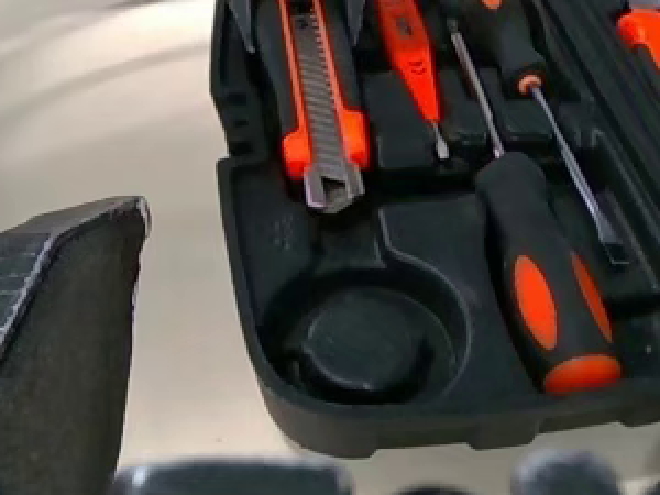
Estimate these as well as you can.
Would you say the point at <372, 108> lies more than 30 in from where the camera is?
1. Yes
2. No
2
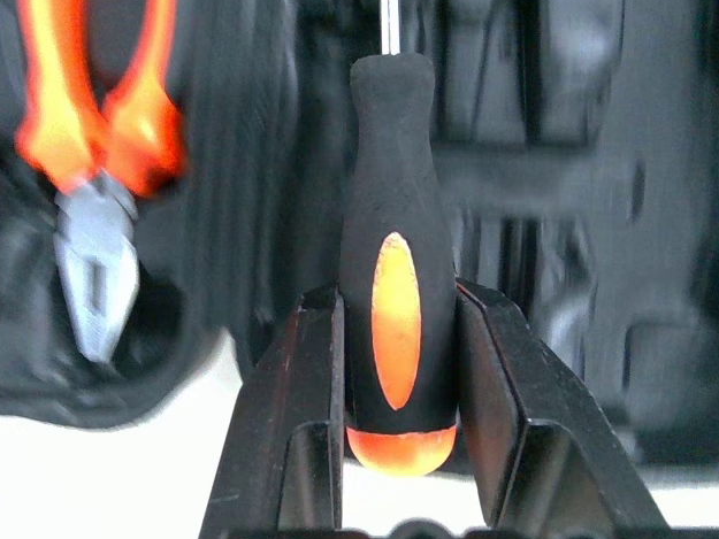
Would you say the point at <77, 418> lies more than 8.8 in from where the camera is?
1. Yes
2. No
2
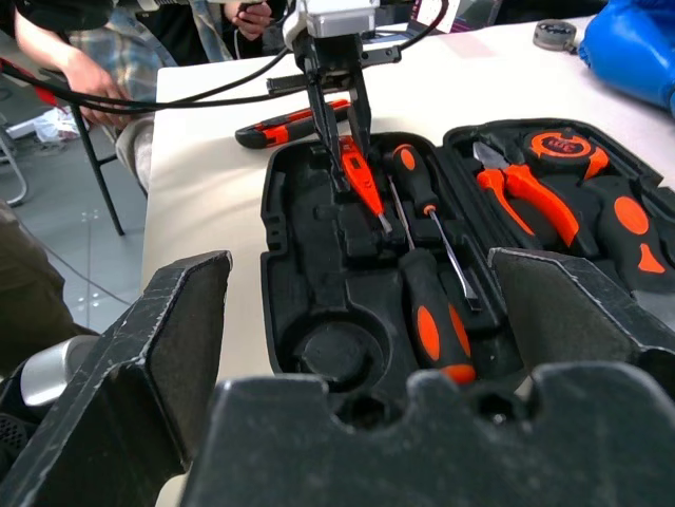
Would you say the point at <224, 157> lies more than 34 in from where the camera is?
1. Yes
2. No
2
